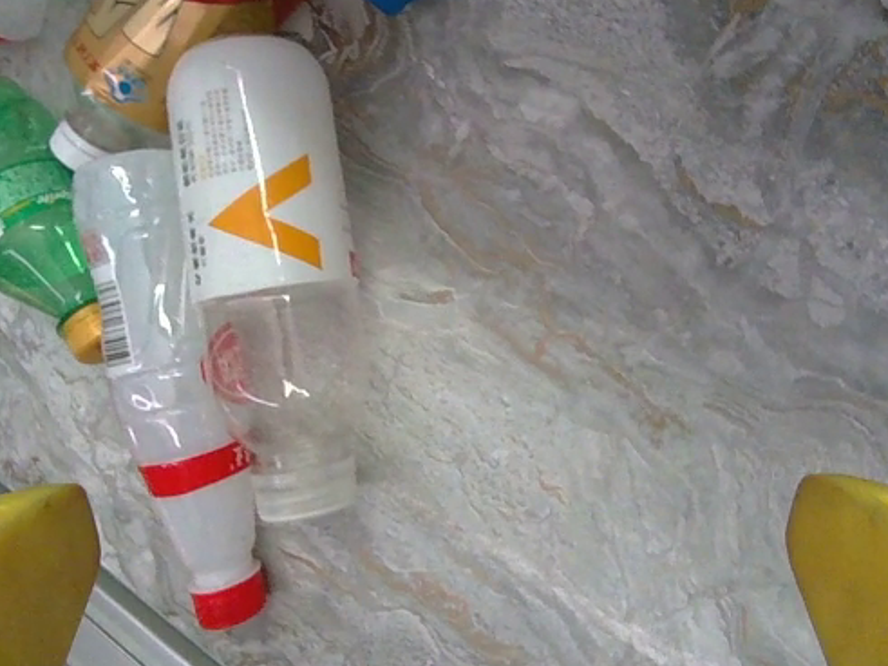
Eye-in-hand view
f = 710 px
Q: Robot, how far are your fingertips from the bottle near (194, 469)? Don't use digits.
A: twenty-three centimetres
